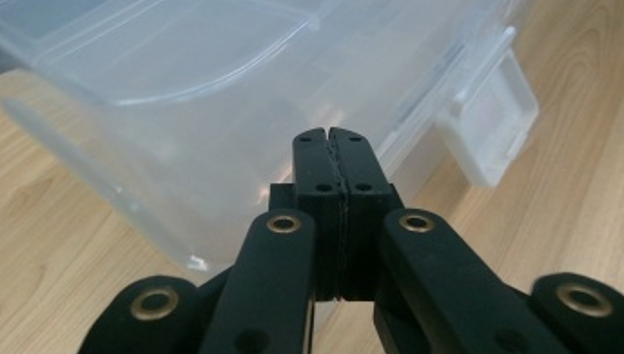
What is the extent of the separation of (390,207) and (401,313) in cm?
2.3

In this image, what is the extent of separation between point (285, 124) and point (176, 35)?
0.157 meters

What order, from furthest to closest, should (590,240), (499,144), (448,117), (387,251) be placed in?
(590,240), (499,144), (448,117), (387,251)

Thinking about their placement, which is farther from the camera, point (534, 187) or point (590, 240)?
point (534, 187)

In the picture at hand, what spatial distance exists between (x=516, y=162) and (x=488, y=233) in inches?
2.42

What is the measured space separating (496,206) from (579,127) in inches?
3.81

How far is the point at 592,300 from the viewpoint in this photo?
62 mm

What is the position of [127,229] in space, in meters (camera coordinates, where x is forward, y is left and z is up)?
(0.266, 0.126, -0.036)

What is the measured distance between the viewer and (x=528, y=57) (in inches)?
13.15

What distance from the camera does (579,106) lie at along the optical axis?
29.8 cm

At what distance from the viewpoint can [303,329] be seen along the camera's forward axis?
55 mm

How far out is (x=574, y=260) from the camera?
0.755ft

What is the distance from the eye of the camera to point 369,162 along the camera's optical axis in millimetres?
103

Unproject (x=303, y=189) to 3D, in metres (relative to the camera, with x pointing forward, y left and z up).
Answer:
(0.089, 0.002, -0.003)

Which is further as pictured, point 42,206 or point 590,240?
point 42,206

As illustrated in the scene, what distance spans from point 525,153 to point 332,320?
0.580 feet

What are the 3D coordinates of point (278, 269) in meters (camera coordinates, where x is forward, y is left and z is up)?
(0.066, 0.006, -0.016)

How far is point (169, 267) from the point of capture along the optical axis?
0.814ft

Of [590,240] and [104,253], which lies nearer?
[590,240]

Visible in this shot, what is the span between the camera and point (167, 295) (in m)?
0.063

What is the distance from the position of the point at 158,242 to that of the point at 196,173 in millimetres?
56

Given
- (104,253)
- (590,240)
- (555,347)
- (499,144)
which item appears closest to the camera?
(555,347)

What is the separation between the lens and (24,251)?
0.263 m
